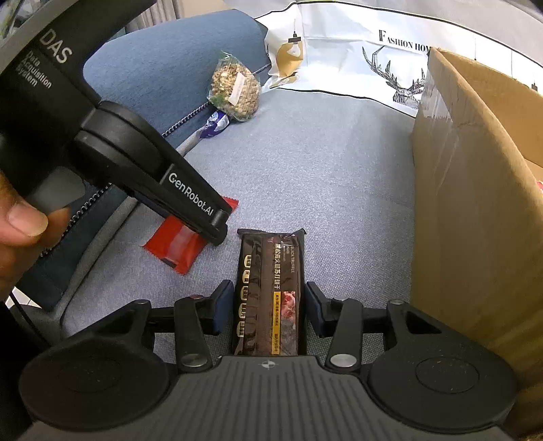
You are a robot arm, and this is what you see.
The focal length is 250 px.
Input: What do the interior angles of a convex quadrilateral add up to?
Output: The interior angles of a convex quadrilateral add up to 360 degrees.
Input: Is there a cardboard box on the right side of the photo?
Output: Yes, a cardboard box stands on the right side.
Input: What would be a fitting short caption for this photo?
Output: Gripper reaching over packaged items on grey fabric
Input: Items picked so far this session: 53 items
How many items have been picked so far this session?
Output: 53 items
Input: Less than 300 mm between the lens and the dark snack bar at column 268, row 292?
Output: yes
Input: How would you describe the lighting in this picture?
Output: Bright and fairly even
